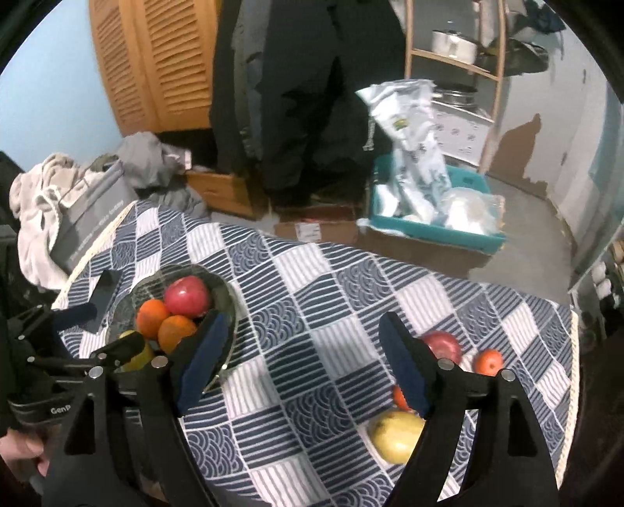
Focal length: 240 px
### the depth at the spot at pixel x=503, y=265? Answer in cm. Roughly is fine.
80 centimetres.

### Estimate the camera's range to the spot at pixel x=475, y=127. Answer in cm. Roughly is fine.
49 centimetres.

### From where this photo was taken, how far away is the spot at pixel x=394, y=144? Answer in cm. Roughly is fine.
46 centimetres.

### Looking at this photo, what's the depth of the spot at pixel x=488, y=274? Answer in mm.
781 millimetres.

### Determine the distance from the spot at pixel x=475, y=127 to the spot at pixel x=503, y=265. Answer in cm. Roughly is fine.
66 centimetres.

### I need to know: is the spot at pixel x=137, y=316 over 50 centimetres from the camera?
No.

